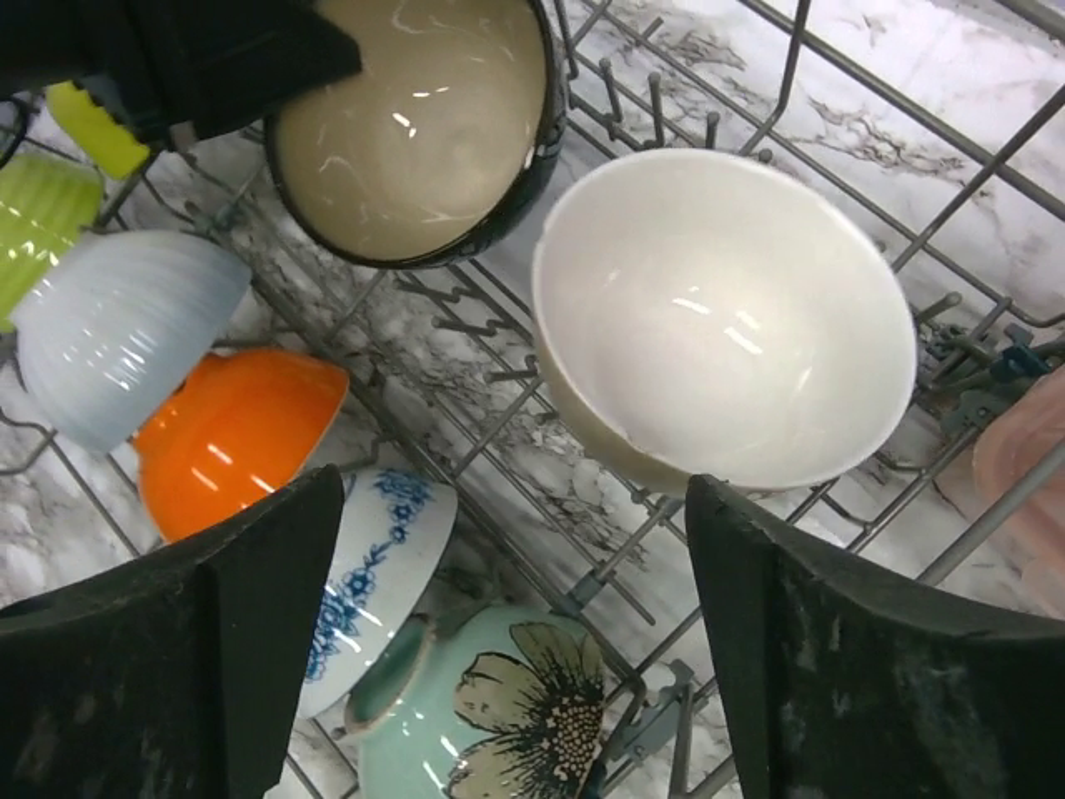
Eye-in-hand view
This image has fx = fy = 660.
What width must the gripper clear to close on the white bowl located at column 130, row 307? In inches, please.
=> 4.1 inches
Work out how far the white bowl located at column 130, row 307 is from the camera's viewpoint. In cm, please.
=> 28.0 centimetres
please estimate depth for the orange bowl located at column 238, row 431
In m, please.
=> 0.276 metres
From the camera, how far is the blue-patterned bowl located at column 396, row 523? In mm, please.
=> 264 millimetres
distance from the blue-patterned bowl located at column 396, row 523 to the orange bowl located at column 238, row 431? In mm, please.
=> 80 millimetres
